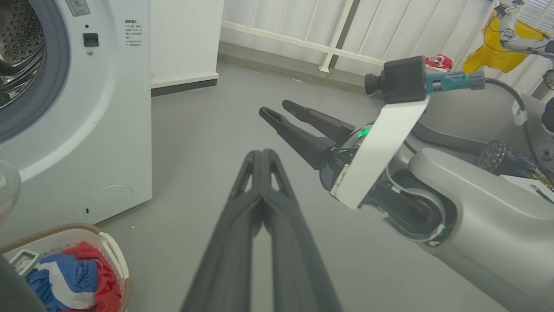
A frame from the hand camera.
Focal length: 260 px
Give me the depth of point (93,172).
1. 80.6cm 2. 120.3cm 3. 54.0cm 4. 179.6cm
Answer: 3. 54.0cm
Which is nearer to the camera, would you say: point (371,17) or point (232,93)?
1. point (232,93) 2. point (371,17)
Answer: 1. point (232,93)
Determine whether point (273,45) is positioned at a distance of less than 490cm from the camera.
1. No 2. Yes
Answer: 2. Yes
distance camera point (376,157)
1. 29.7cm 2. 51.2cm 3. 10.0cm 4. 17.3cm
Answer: 4. 17.3cm
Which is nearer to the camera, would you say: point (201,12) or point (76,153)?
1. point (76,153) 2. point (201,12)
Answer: 1. point (76,153)
